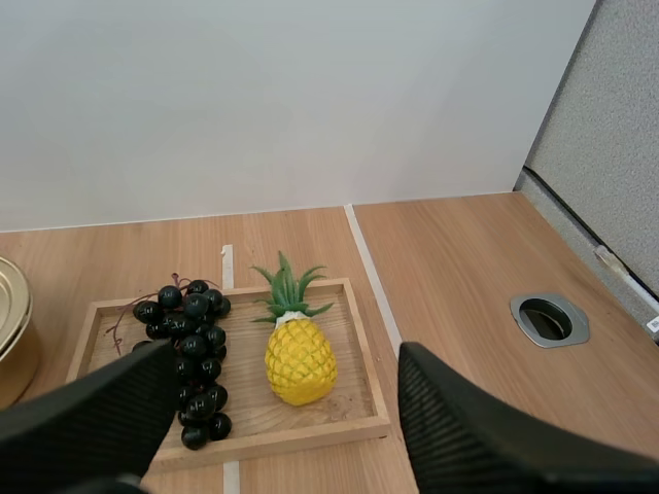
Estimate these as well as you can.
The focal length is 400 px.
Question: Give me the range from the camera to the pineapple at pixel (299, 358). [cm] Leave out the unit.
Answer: 31.0

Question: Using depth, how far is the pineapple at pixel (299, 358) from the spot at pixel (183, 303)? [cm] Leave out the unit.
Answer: 11.7

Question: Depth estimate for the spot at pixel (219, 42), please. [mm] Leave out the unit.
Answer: 383

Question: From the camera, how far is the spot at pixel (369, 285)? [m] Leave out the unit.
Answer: 0.454

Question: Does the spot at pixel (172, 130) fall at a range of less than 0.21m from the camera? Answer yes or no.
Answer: No.

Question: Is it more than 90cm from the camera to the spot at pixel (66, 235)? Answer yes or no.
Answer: No.

